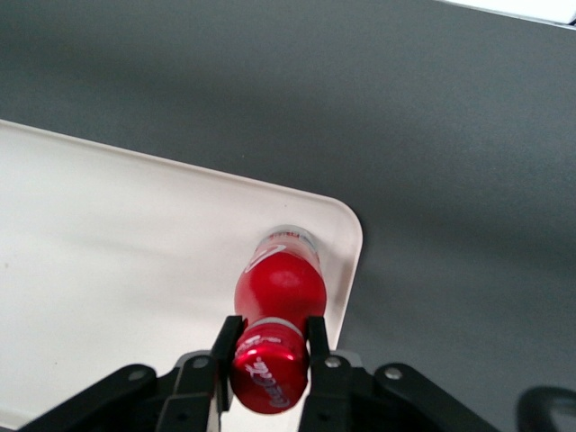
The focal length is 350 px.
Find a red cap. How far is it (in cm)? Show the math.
Position in the image: (268, 380)
Edge pixels: (269, 319), (269, 413)
Size in the image = 413 - 319 = 94 px
True size ≈ 3.1 cm
Distance = focal length · true size / size in the image = 350 · 3.1 / 94 = 11.5 cm
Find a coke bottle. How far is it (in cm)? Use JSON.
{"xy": [281, 290], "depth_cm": 16.0}
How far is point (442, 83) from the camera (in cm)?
29.7
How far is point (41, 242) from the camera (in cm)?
31.1
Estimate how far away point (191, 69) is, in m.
0.303
